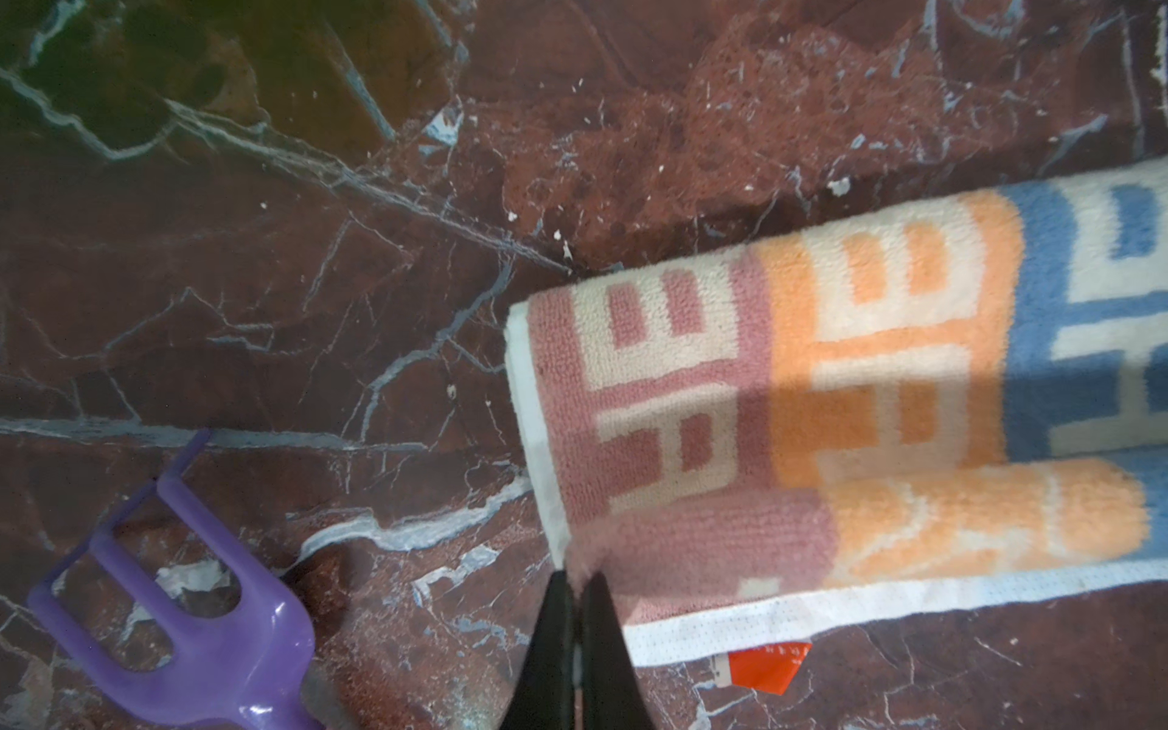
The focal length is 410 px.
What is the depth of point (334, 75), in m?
0.13
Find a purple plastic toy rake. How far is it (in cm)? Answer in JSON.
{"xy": [233, 675], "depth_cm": 13.6}
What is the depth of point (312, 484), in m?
0.15
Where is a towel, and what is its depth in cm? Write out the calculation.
Pixel: (845, 421)
Edge pixels: (830, 223), (897, 615)
Apparent span = √((897 - 830)² + (615 - 223)²) = 398 px
Real span ≈ 11.9 cm
Distance = focal length · real span / apparent span = 410 · 11.9 / 398 = 12.3 cm
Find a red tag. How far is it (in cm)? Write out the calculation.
Pixel: (764, 667)
Edge pixels: (715, 668), (799, 668)
Apparent span = 799 - 715 = 84 px
Real span ≈ 2.6 cm
Distance = focal length · real span / apparent span = 410 · 2.6 / 84 = 12.7 cm
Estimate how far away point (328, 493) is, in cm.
14.9
